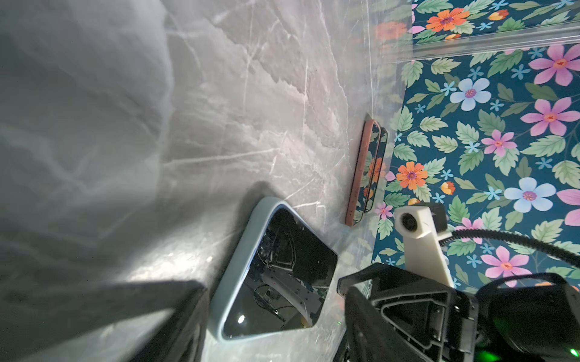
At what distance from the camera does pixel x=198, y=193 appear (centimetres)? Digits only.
8.5
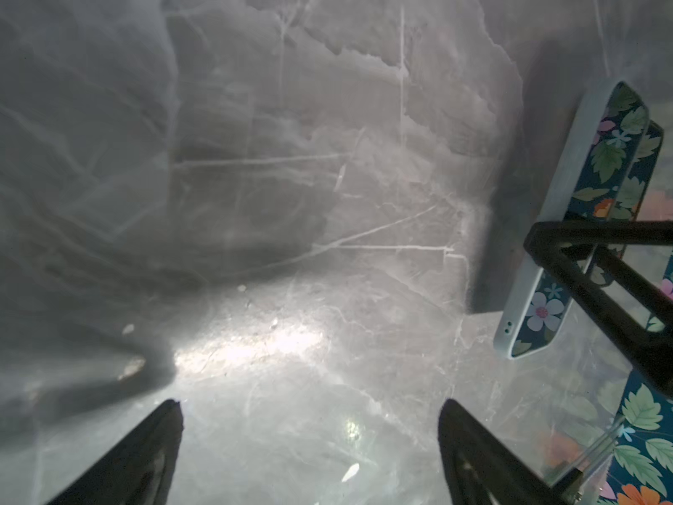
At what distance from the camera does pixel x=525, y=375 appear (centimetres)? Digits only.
28.9
